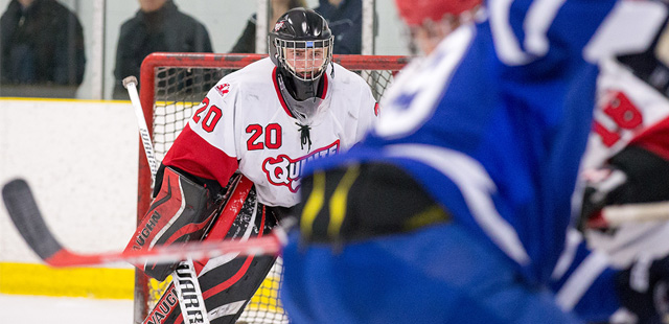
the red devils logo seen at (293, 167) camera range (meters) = 4.82
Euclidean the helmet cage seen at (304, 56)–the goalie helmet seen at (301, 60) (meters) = 0.02
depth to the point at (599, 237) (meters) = 2.83
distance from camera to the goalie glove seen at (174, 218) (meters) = 4.76
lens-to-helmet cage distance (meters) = 4.80
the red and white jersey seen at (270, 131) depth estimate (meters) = 4.80
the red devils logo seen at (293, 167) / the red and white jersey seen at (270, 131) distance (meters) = 0.17
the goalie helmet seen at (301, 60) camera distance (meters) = 4.79
